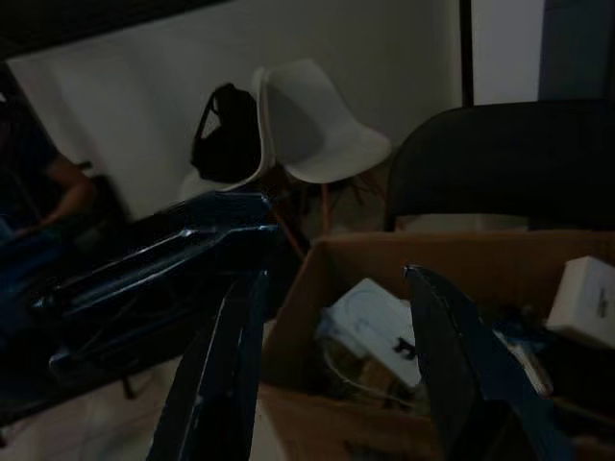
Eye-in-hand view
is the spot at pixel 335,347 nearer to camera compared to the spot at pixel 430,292 nope
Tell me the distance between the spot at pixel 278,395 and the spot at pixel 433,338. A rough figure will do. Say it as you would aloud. three hundred forty-seven millimetres
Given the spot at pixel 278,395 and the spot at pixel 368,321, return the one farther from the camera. the spot at pixel 368,321
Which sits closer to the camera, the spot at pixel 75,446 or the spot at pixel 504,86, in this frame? the spot at pixel 504,86
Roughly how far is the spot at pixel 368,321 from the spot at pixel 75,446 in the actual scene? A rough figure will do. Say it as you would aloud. nine hundred ninety millimetres
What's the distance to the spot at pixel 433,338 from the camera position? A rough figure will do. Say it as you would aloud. ninety millimetres
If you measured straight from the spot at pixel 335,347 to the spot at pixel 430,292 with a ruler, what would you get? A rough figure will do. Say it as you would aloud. four hundred eighty-three millimetres
